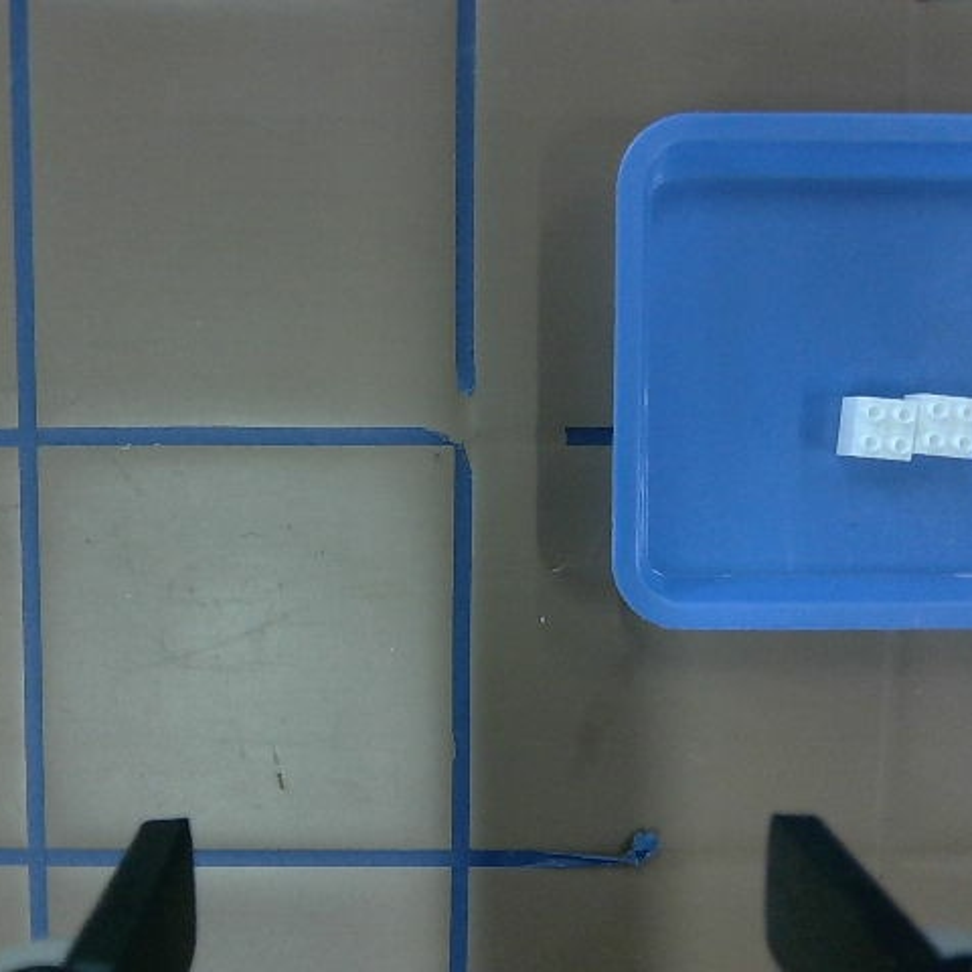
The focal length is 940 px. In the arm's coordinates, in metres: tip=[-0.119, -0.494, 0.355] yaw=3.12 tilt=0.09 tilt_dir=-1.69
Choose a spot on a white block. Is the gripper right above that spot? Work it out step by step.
White block: pixel (877, 426)
Going straight down, the gripper lands at: (435, 578)
Gap right in the picture ≈ 0.234 m
Gap up in the picture ≈ 0.078 m
Picture right, in the arm's axes = (cos(yaw), sin(yaw)) = (cos(3.12), sin(3.12)) = (-1.000, 0.022)
Picture up, in the arm's axes = (-sin(yaw), cos(yaw)) = (-0.022, -1.000)
Move = gap right × picture right + gap up × picture up = 0.234 × (-1.000, 0.022) + 0.078 × (-0.022, -1.000) = (-0.236, -0.073) m
New position = tip + move = (-0.119, -0.494) + (-0.236, -0.073) = (-0.355, -0.567) m
Length of the move = √((-0.236)² + (-0.073)²) = 0.247 m
Lined up (within 0.02 m)? 0.247 ≥ 0.02, so no
